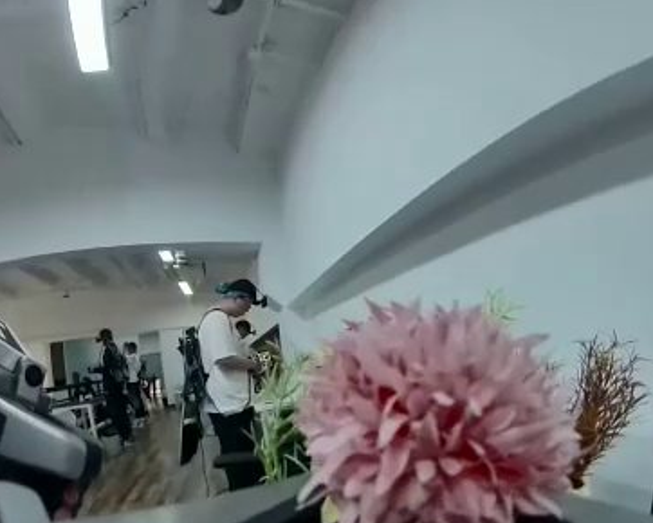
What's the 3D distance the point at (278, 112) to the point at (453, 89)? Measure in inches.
86.5in

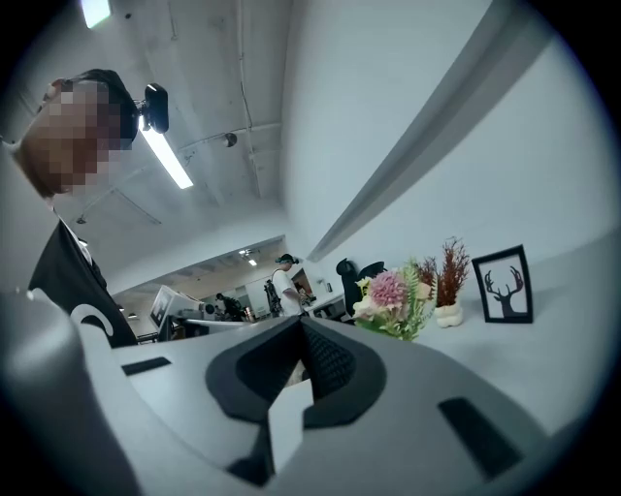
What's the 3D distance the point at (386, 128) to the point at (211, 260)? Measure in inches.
126.2in

